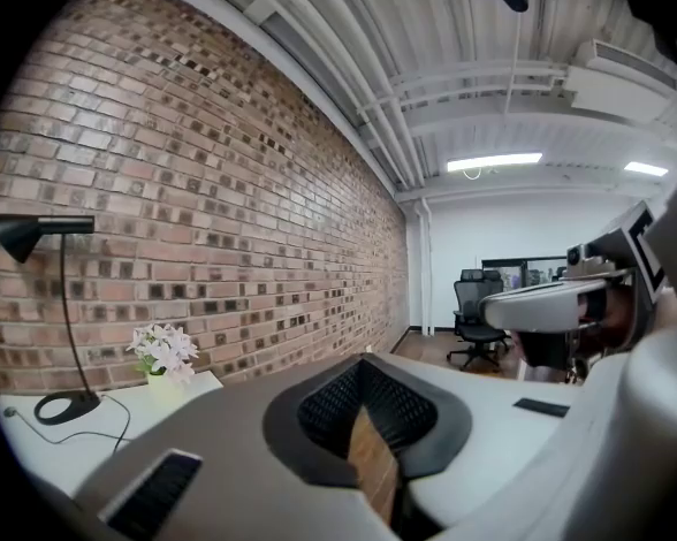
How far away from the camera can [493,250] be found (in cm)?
233.4

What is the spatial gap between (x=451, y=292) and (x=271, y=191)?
10.067 feet

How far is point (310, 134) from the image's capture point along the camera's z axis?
976 mm

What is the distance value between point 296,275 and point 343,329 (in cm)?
58.6

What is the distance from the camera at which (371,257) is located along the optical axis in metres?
1.713

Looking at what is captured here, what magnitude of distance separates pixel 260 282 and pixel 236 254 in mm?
156

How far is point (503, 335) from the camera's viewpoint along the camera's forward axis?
127.6 cm

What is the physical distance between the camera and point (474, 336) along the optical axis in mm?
1396

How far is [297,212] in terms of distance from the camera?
915 mm

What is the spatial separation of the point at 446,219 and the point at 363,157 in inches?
79.79

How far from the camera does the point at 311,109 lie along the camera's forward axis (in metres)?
0.968

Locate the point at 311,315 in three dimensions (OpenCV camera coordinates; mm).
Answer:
(-156, 260, 980)

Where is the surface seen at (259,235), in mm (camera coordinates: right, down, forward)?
(-346, -152, 729)

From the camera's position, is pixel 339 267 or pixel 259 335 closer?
pixel 259 335

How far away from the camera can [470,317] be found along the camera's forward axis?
69.86 inches

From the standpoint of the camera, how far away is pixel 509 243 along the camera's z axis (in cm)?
218.7

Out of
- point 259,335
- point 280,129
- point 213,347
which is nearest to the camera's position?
point 213,347

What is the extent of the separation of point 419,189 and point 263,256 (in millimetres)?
2667

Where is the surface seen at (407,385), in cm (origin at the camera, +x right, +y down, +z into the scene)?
(2.8, 5.0, 6.3)

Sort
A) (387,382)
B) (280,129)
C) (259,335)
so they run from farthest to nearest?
(280,129) > (259,335) > (387,382)

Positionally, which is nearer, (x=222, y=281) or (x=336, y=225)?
(x=222, y=281)

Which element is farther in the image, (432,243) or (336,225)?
(432,243)

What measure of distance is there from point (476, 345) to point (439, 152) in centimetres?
272.5
